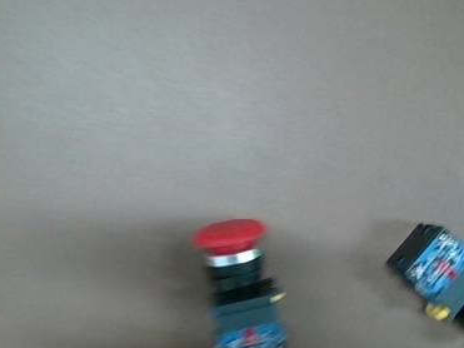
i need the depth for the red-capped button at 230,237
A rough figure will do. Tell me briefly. In this image, the depth of the red-capped button at 230,237 is roughly 25 cm.
